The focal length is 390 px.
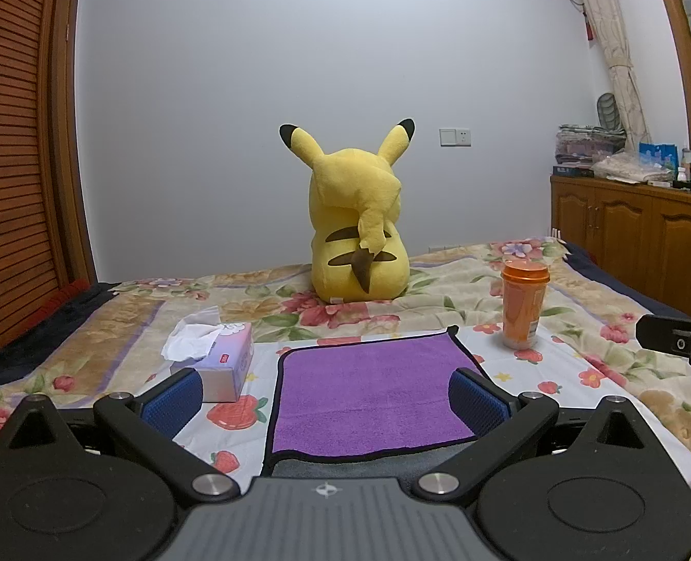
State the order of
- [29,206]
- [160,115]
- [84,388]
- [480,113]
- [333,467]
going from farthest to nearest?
[480,113] > [160,115] > [29,206] > [84,388] > [333,467]

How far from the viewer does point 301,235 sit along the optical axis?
6.162 ft

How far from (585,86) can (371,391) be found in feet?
7.555

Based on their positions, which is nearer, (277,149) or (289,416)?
(289,416)

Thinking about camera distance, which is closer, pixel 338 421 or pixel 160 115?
pixel 338 421

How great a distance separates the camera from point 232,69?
160.7 cm

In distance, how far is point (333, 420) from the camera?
1.441 feet

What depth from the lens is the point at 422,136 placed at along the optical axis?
1802 millimetres

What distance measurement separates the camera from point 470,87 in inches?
68.64

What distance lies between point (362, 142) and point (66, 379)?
162.7cm

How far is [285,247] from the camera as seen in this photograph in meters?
1.886

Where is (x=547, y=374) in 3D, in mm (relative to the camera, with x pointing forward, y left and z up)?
(499, -299, -138)

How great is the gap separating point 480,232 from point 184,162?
1570mm

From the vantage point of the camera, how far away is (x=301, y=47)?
161.5cm

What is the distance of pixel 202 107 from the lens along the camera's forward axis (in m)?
1.644

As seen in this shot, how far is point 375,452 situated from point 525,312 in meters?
0.344

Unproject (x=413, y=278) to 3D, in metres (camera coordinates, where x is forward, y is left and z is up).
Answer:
(1.038, -0.185, 0.006)

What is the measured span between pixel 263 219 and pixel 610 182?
5.513 feet

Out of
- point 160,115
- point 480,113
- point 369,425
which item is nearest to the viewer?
point 369,425

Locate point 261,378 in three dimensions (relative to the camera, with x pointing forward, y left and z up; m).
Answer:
(0.552, 0.125, -0.146)

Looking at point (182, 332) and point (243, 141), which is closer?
point (182, 332)

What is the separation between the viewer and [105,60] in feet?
4.864

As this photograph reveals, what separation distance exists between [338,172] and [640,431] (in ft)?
2.621
